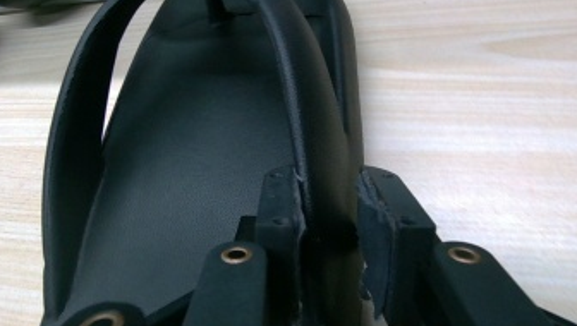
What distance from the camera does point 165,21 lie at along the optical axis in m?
0.212

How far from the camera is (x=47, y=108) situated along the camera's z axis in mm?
223

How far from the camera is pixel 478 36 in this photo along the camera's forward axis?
0.179m

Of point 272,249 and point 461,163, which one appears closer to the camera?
point 272,249

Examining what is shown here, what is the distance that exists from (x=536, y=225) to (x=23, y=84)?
0.293m

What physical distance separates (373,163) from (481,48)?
82mm

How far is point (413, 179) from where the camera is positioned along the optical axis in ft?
0.458

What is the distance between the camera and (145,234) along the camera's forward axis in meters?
0.139

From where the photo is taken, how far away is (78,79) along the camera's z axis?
0.157 meters

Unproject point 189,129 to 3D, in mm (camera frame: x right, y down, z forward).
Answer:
(-44, -15, 166)

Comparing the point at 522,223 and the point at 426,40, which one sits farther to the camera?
the point at 426,40

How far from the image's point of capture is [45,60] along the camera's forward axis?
0.260 meters

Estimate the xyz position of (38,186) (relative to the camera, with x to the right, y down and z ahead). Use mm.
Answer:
(-122, 11, 184)

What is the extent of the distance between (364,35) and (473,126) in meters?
0.083

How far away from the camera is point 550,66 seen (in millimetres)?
158

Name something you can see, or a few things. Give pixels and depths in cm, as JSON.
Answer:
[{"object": "sole", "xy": [188, 163], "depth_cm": 15.5}, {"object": "strap", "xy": [309, 112], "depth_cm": 8.7}]

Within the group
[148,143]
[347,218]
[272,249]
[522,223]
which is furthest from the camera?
[148,143]

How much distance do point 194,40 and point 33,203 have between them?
0.112 m
